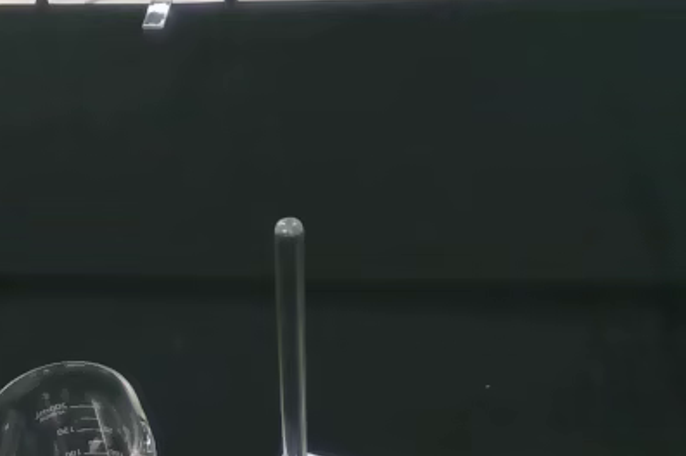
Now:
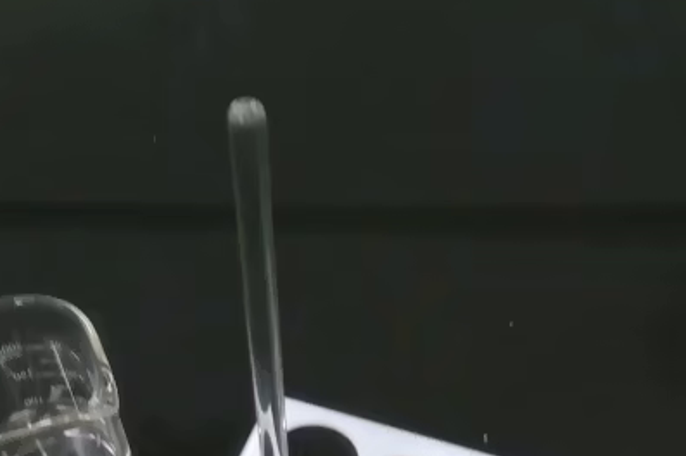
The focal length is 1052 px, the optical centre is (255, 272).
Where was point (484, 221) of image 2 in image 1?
[463, 295]
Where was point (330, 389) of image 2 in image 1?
[330, 444]
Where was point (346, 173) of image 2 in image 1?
[340, 250]
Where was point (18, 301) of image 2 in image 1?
[68, 365]
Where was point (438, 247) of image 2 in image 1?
[422, 318]
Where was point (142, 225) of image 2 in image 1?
[158, 296]
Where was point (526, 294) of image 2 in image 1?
[500, 360]
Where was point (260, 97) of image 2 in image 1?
[261, 180]
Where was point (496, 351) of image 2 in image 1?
[475, 411]
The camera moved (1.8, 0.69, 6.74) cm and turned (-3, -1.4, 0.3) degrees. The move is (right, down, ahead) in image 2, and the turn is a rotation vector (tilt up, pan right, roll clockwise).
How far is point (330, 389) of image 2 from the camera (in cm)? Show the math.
In image 1: (330, 444)
Lens distortion: small
With the camera's turn undone = (330, 444) rotated by (3, 1.4, -0.3) degrees = (356, 388)
Disparity in x = 356 - 330 = 26 px
Pixels from centre = 356 - 255 = 101 px
Depth = (focal length * move right - pixels from centre * move ahead) / disparity = (1052 * 1.8 - 101 * 6.74) / 26 = (1893.6 - 680.74) / 26 = 1212.86 / 26 = 46.6 cm
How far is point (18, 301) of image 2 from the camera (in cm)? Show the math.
In image 1: (68, 365)
Lens distortion: small
With the camera's turn undone = (68, 365) rotated by (3, 1.4, -0.3) degrees = (95, 310)
Disparity in x = 95 - 18 = 77 px
Pixels from centre = 95 - 255 = -160 px
Depth = (focal length * move right - pixels from centre * move ahead) / disparity = (1052 * 1.8 - (-160) * 6.74) / 77 = (1893.6 - (-1078.4)) / 77 = 2972 / 77 = 38.6 cm
